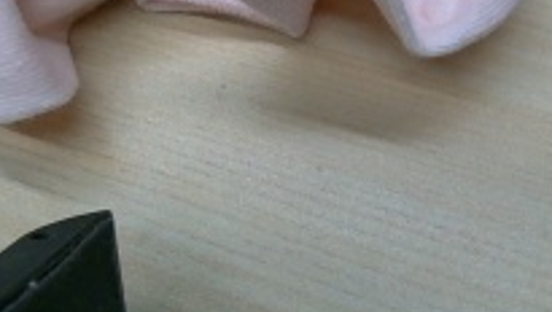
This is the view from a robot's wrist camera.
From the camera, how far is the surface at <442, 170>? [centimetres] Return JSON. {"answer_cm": 10.9}
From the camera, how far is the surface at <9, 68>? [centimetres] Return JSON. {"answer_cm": 11.6}
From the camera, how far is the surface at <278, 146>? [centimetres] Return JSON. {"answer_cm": 11.6}
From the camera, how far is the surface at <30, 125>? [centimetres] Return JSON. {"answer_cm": 12.7}
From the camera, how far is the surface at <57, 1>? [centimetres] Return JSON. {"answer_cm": 12.8}
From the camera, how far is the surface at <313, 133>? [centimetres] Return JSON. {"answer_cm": 11.7}
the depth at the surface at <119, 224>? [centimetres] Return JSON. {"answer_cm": 11.3}
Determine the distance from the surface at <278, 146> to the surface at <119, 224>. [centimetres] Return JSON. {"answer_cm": 3.3}
